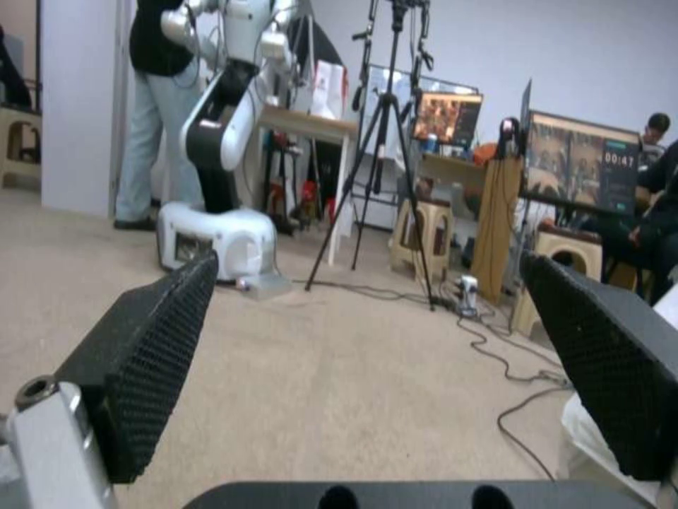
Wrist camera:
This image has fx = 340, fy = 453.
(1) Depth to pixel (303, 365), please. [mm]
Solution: 1070 mm
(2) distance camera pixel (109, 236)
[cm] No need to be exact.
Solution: 187 cm
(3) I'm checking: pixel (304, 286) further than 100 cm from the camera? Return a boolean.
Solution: true
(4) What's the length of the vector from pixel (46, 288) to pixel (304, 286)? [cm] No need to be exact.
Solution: 104 cm
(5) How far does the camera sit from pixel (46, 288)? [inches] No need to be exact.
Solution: 46 in
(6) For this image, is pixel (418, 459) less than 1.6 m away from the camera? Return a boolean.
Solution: true
